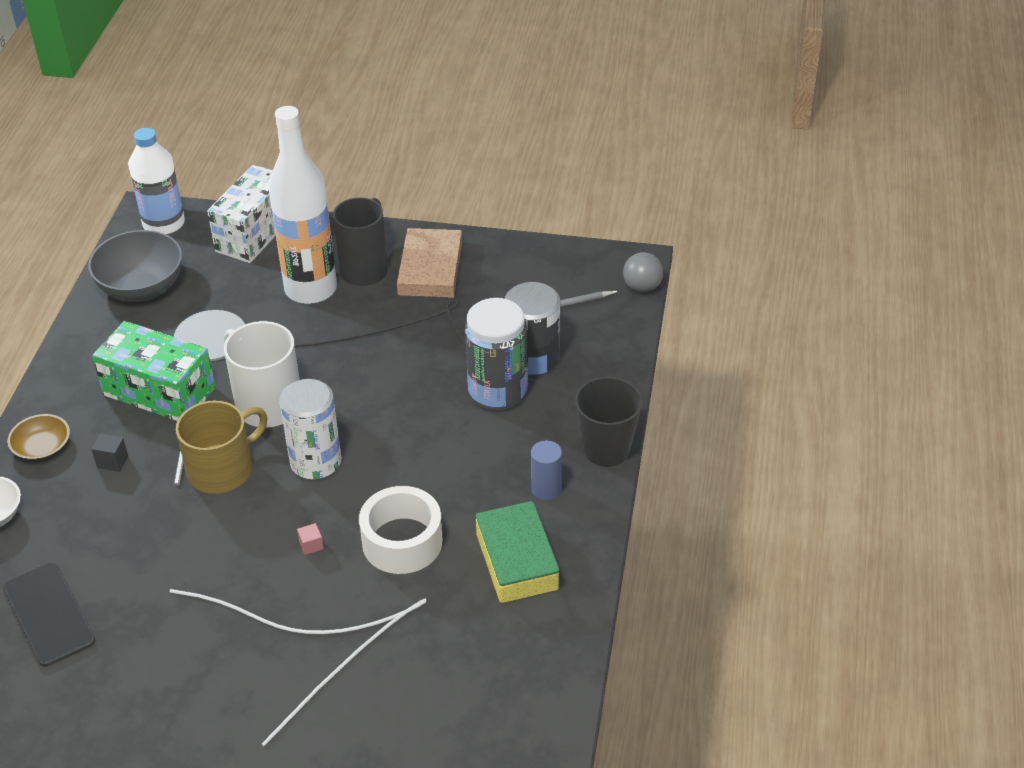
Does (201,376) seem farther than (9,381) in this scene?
No

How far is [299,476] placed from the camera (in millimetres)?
2003

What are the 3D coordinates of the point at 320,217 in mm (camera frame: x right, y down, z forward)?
(-262, -228, 2145)

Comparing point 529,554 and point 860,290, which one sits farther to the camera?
point 860,290

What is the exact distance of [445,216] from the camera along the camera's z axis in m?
3.467

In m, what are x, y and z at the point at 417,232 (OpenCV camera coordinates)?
(-0.139, -0.223, 2.308)

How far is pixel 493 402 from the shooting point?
81.25 inches

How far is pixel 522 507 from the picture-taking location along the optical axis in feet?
6.271

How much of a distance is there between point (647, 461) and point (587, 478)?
3.158 ft

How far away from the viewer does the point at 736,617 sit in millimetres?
2687

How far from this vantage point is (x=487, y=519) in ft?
6.229

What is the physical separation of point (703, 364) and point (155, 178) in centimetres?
126.3

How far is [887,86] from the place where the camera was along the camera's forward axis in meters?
3.797

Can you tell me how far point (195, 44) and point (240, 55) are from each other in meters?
0.131

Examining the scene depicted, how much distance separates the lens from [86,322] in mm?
2214

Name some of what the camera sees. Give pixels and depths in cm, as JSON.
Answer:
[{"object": "mug", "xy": [360, 241], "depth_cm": 220.3}]

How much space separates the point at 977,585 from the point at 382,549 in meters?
1.304

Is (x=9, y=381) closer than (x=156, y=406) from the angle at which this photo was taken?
No
